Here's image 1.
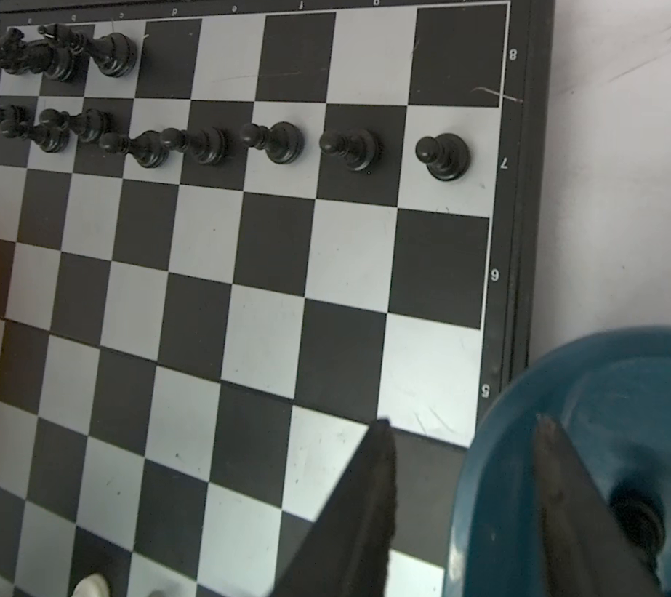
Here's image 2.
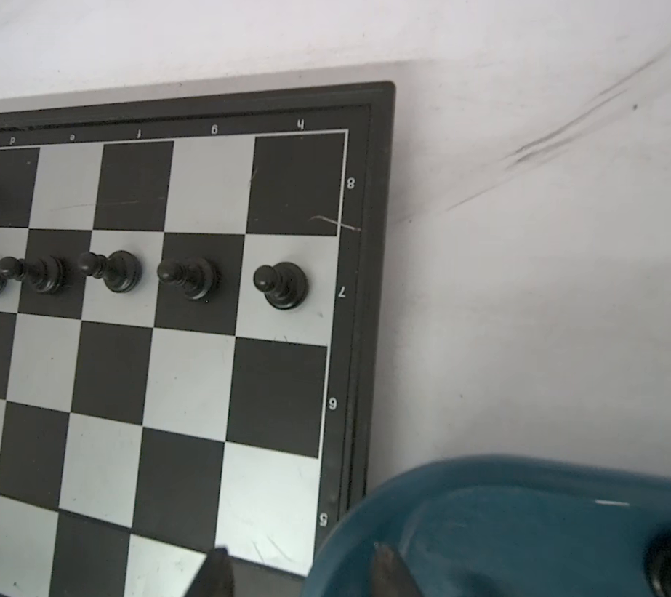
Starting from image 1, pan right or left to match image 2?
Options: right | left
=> right
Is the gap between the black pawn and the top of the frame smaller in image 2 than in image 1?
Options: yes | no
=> no
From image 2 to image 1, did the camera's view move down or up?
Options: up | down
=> down
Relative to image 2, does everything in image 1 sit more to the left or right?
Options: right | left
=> right
